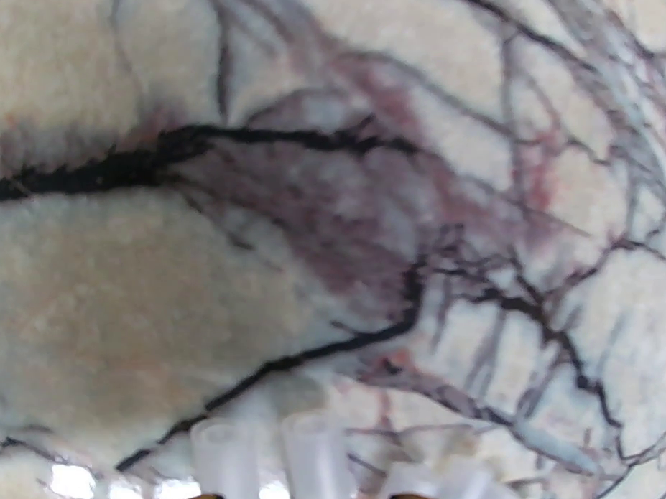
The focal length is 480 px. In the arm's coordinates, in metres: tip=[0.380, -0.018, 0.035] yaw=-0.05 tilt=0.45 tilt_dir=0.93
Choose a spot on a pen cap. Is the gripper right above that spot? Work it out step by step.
Pen cap: pixel (224, 448)
Spot straight below the gripper: (255, 444)
Offset right in the image ≈ -0.008 m
Offset up in the image ≈ 0.000 m
Image right, in the arm's axes = (cos(yaw), sin(yaw)) = (cos(-0.05), sin(-0.05)) = (0.999, -0.050)
Image up, in the arm's axes = (-sin(yaw), cos(yaw)) = (0.050, 0.999)
Move = offset right · image right + offset up · image up = -0.008 · (0.999, -0.050) + 0.000 · (0.050, 0.999) = (-0.008, 0.000) m
Target = tip + move = (0.380, -0.018) + (-0.008, 0.000) = (0.372, -0.018) m
Distance to move = √((-0.008)² + 0.000²) = 0.008 m
Lined up (within 0.02 m)? 0.008 < 0.02, so yes
